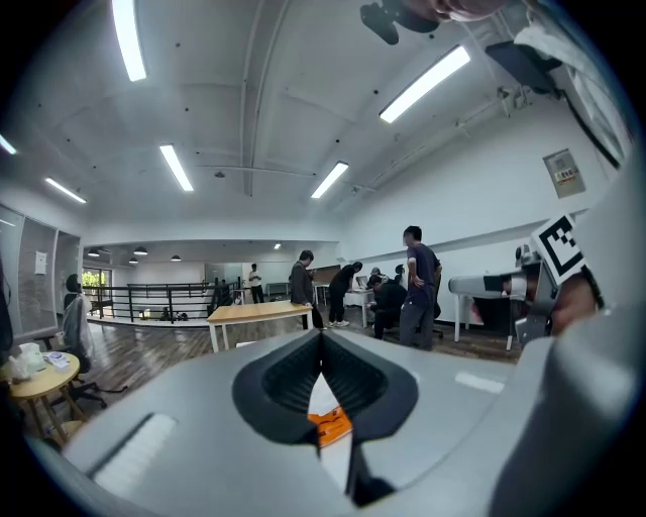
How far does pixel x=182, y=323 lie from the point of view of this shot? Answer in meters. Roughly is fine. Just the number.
2.5
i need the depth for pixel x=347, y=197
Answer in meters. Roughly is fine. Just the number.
3.4
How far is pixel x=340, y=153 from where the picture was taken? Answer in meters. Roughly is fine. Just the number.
2.4
